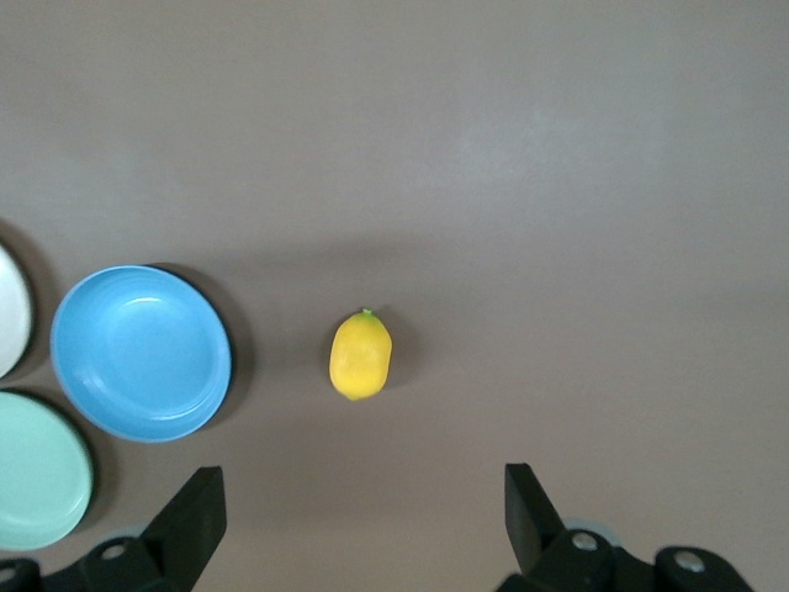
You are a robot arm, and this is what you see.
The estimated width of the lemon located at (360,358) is 5.7 centimeters.
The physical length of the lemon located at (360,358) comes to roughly 9.2 centimeters.
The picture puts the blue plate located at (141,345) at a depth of 53.0 centimeters.
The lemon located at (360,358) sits 46.3 centimeters from the camera.
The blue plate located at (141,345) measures 20.0 centimeters across.
